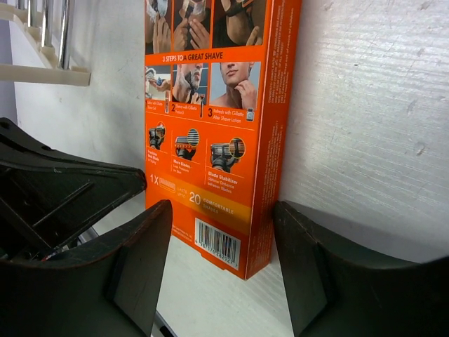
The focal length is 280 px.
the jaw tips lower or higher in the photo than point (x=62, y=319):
Higher.
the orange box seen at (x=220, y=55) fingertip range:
7 cm.
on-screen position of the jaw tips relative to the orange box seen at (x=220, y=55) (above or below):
Below.
